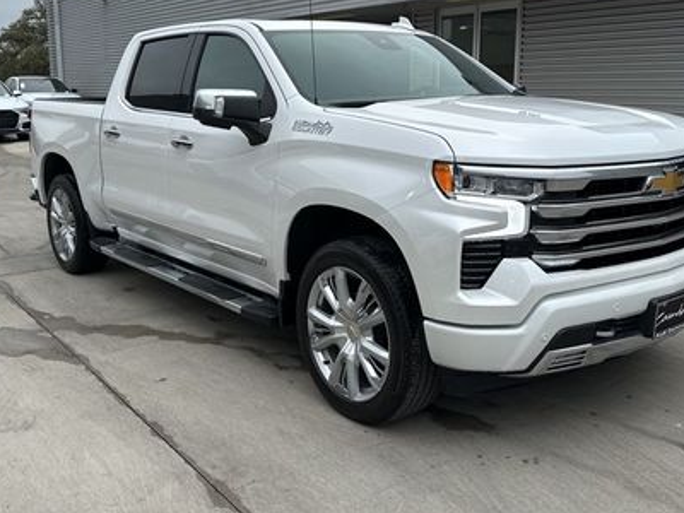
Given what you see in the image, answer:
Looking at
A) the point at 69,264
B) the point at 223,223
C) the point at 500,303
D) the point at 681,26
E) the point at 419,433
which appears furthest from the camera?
the point at 681,26

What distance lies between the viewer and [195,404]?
13.4 feet

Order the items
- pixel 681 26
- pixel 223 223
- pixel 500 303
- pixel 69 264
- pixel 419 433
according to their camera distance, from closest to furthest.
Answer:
pixel 500 303, pixel 419 433, pixel 223 223, pixel 69 264, pixel 681 26

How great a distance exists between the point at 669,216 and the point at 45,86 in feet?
74.6

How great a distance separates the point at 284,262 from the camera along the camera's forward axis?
412 centimetres

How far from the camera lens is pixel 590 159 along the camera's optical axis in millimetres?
3260

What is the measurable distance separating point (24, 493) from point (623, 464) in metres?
2.50

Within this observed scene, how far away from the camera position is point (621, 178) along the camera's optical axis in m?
3.35

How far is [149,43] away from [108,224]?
4.60 ft

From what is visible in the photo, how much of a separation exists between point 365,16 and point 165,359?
1337 centimetres

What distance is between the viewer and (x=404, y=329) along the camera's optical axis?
3.45 meters

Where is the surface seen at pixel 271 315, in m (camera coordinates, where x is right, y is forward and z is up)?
(-0.37, 4.21, -0.31)

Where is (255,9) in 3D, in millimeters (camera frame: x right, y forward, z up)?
(-2078, 18719, 5944)

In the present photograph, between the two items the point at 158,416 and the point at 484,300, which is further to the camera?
the point at 158,416

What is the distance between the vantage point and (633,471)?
3.44 m

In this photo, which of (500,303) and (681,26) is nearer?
(500,303)

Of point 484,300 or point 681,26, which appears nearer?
point 484,300

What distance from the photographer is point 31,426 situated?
385 centimetres

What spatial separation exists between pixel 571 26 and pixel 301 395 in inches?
393

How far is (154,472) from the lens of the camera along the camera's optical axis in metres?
3.43

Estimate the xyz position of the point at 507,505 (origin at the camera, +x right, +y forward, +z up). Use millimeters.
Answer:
(647, 3195, -971)

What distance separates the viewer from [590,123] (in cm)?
355

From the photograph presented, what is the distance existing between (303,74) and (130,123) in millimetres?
1662
